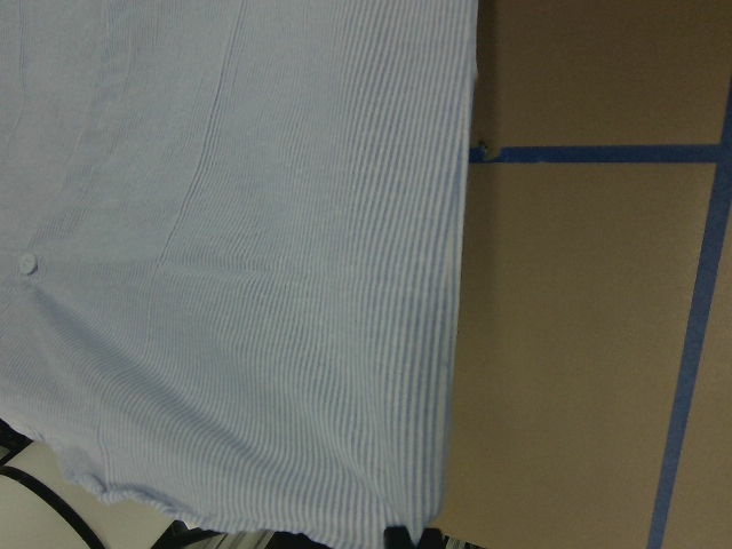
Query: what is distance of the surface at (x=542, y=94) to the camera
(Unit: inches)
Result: 12 in
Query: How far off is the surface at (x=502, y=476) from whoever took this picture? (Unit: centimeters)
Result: 46 cm
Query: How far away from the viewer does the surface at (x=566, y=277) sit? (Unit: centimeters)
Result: 34 cm
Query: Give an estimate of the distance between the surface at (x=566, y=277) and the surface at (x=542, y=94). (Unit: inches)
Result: 5 in
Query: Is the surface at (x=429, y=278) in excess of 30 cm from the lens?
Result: No
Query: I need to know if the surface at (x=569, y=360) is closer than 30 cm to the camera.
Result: No
